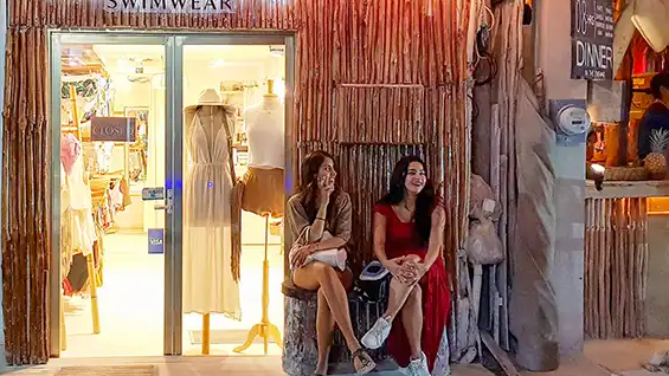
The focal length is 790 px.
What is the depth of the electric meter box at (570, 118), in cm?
573.8
